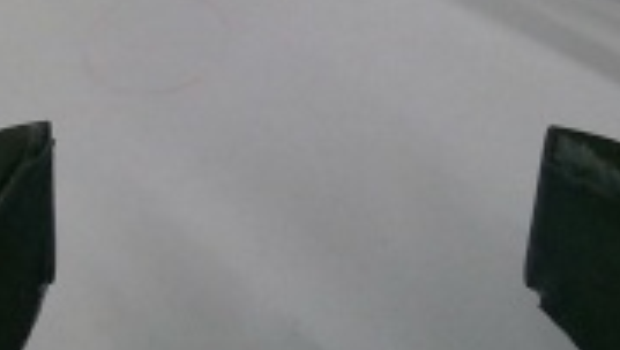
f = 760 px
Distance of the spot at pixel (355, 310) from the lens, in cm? Roughly 15.0cm.
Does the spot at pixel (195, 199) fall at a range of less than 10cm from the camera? Nope.
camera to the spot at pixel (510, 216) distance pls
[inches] Roughly 6.4in.
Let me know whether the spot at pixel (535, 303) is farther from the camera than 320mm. Nope.
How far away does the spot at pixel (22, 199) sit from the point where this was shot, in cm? Roughly 8.1cm.
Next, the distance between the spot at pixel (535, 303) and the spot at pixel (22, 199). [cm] Roughly 10.4cm.
